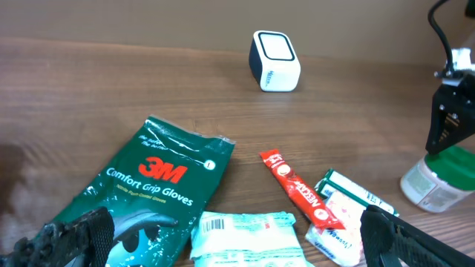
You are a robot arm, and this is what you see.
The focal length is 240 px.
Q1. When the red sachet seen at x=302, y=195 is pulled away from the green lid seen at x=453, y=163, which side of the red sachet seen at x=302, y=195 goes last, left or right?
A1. right

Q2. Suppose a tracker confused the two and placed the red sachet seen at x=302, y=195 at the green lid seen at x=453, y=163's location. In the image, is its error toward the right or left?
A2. right

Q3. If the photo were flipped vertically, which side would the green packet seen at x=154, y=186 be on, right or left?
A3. left

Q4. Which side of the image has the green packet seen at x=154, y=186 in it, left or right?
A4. left

